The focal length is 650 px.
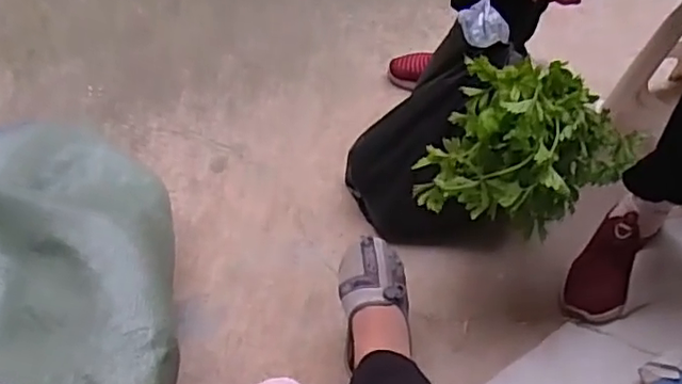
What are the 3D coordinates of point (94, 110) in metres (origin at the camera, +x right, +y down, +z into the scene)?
(-0.429, -0.142, 1.134)

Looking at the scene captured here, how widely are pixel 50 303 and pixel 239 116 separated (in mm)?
548

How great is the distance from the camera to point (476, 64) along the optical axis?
0.753m

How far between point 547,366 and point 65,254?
0.609 m

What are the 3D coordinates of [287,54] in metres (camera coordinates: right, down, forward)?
(-0.107, -0.272, 1.296)

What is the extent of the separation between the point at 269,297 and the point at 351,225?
175mm

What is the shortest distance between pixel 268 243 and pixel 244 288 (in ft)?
0.271

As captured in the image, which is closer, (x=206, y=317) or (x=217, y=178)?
(x=206, y=317)

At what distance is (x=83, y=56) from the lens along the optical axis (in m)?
1.234

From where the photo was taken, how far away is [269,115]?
116.0cm

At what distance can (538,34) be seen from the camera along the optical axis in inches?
60.31

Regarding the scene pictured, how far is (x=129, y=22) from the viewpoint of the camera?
4.357 feet

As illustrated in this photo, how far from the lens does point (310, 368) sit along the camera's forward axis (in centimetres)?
84.6

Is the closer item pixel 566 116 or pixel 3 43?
pixel 566 116

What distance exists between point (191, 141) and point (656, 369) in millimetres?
774

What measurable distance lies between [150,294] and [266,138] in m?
0.483

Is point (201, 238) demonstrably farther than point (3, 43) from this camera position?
No

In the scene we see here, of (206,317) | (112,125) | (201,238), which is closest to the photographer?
(206,317)

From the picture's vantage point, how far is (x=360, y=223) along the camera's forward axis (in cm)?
99.9

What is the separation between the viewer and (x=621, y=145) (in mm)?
808

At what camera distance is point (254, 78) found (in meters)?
1.231

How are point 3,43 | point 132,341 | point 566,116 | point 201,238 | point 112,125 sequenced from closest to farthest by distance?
point 132,341, point 566,116, point 201,238, point 112,125, point 3,43

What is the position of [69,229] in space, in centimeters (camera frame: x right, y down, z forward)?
(-30.0, 4.2, 72.0)
